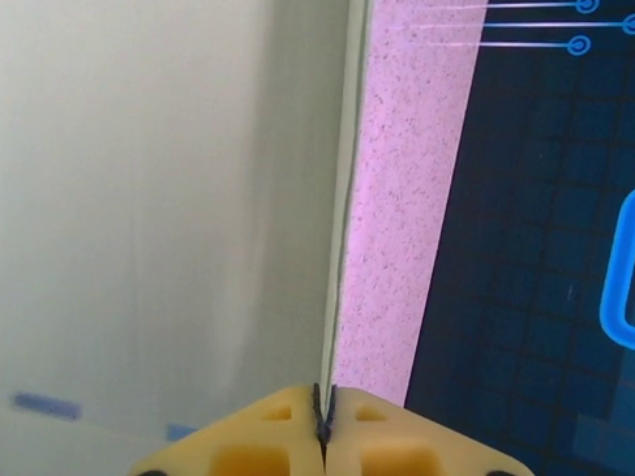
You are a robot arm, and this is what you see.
Along the viewing direction, how far away is the spot at pixel <367, 299>? about 36.0cm
What is the depth value of the spot at pixel <483, 136>? about 46.6cm
Measure the straight-line distance from the spot at pixel <416, 257> to the spot at pixel <367, 299>. about 9.3cm
What's the distance to the spot at pixel <352, 378> from the camera position? about 36.7cm
distance from camera to the spot at pixel <483, 52>? about 47.2cm
The spot at pixel <467, 286> — depth? about 46.4cm
